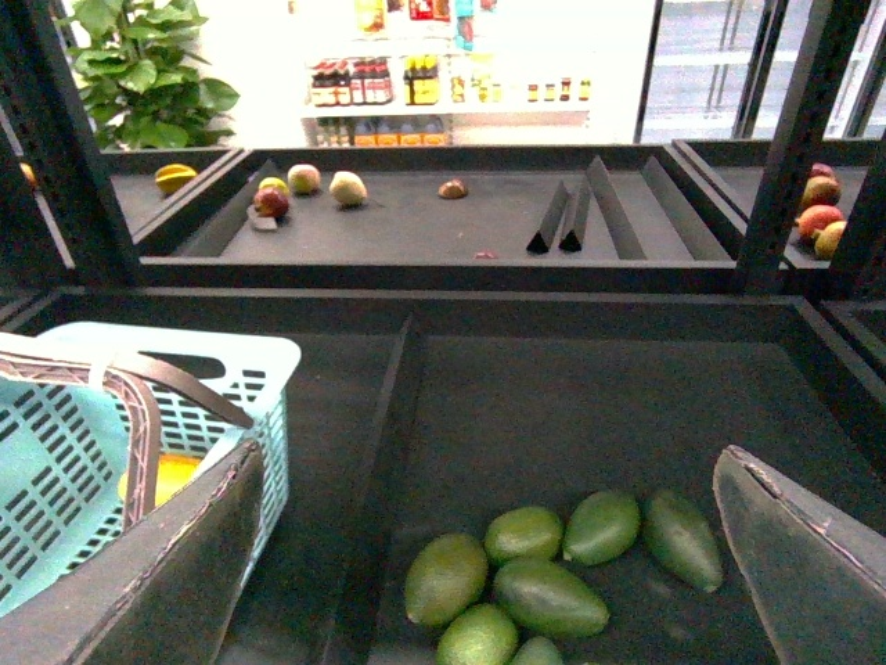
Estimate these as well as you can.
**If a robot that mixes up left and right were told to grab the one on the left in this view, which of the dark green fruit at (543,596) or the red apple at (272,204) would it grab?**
The dark green fruit

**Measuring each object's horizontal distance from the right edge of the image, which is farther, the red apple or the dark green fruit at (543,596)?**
The red apple

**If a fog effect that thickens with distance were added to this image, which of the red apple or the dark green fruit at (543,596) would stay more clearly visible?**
The dark green fruit

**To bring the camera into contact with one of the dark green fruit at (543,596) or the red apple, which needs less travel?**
The dark green fruit

